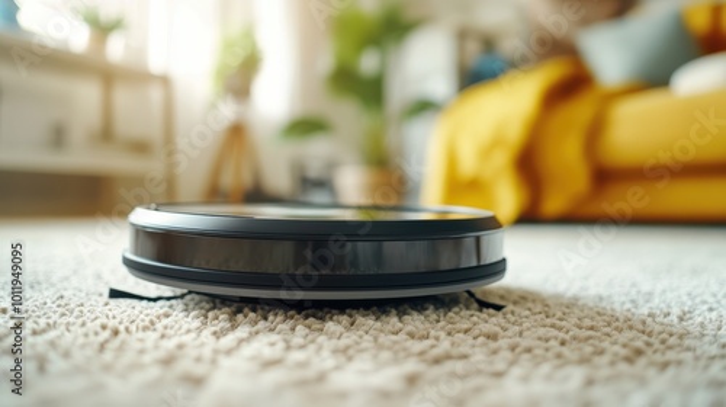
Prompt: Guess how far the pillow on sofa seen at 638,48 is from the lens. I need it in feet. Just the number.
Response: 8.9

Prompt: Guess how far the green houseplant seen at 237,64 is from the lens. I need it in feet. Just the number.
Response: 10.0

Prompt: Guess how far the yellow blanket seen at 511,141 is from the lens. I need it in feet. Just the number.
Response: 8.0

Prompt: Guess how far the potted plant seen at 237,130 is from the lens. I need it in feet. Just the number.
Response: 10.1

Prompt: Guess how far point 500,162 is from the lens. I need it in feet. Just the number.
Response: 8.1

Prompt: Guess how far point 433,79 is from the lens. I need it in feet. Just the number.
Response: 11.1

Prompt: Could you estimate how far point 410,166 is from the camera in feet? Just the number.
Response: 11.4

